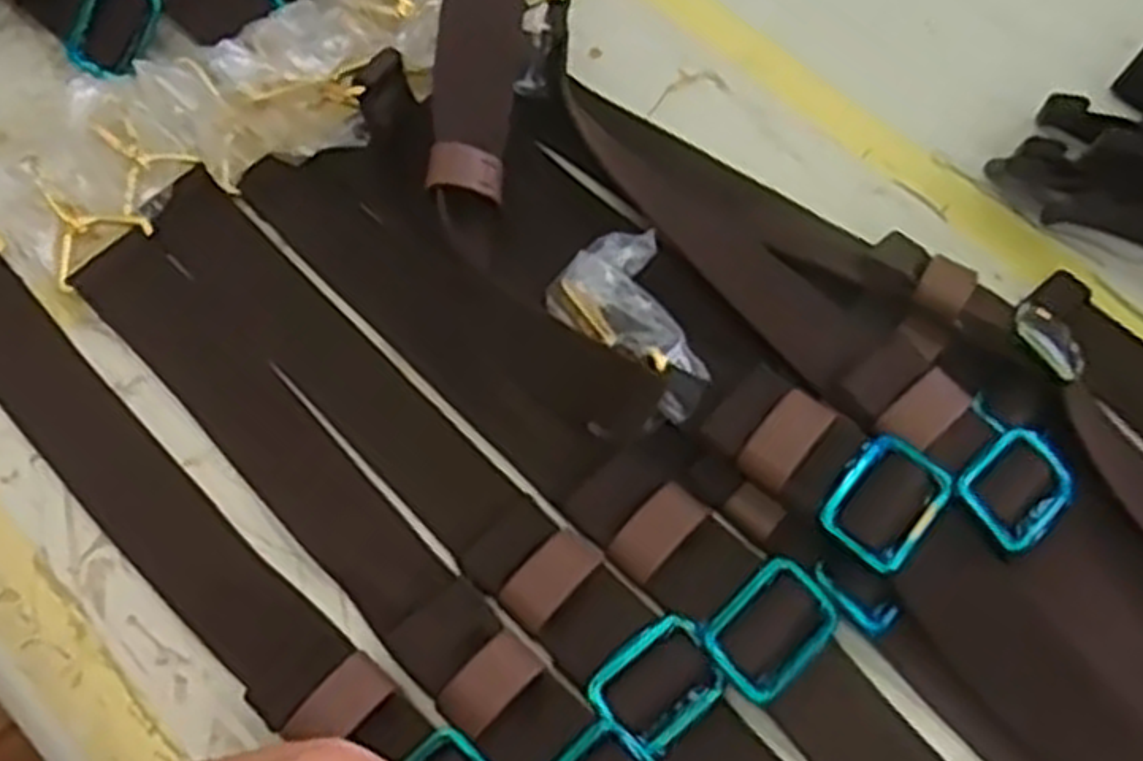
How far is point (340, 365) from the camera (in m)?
0.405
